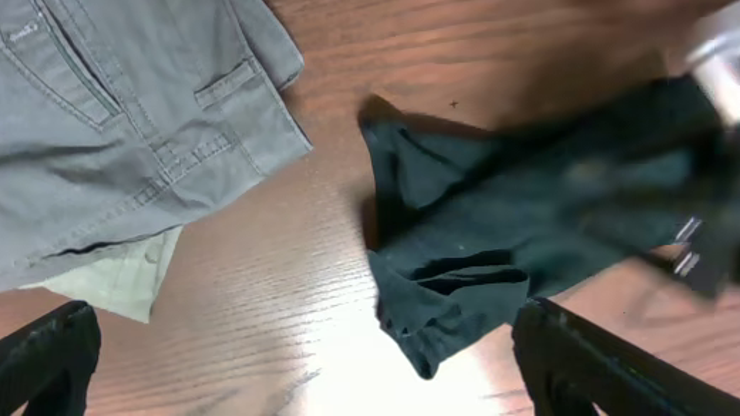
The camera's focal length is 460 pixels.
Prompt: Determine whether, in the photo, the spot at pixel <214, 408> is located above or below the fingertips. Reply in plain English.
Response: In the photo, the spot at pixel <214, 408> is below the fingertips.

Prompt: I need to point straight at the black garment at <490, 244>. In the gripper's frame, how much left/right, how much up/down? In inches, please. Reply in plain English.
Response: You'd move 5.0 in to the right and 4.8 in down.

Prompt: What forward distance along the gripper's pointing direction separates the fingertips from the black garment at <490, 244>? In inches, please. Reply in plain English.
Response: Roughly 7.6 in.

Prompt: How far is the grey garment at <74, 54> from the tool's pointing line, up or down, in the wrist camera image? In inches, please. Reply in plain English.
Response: A correction of 0.5 in up.

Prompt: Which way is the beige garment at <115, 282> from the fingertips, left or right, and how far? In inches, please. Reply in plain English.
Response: 5.4 in to the left, roughly.

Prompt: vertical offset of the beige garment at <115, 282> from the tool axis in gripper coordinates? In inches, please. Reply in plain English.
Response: The up/down move of the end effector in its own frame that lines it up with the beige garment at <115, 282> is 5.9 in down.

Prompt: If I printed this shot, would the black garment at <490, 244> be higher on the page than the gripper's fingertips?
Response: Yes.

